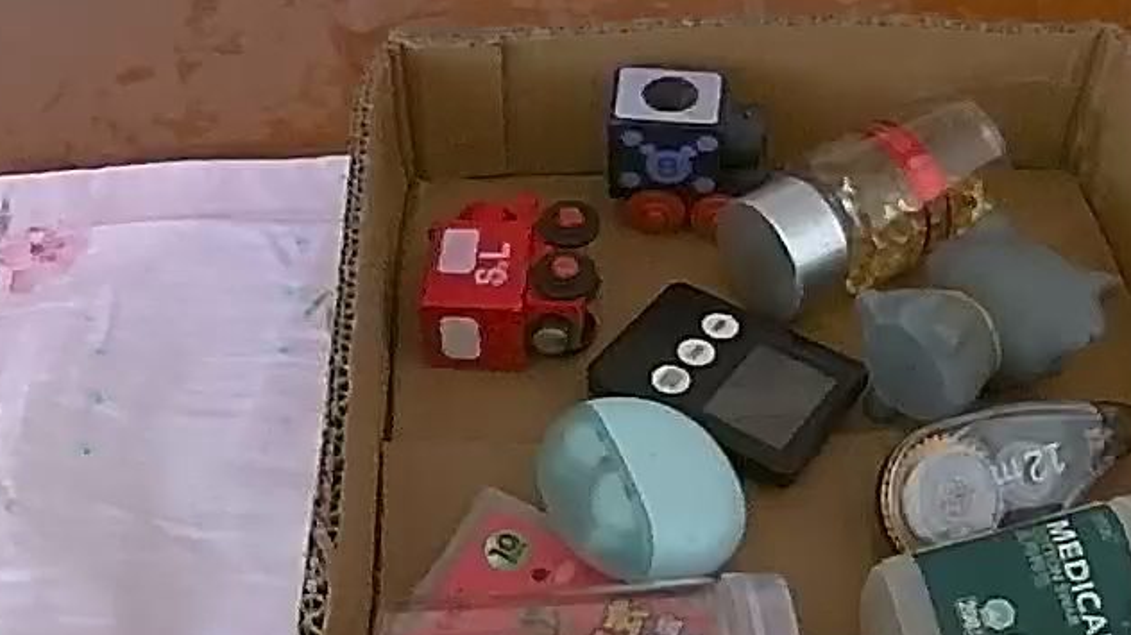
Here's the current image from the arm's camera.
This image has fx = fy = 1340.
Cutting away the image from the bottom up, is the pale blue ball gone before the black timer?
yes

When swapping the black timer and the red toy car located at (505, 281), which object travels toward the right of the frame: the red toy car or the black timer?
the red toy car

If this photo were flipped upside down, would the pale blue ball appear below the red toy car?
no

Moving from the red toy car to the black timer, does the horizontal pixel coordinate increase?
yes

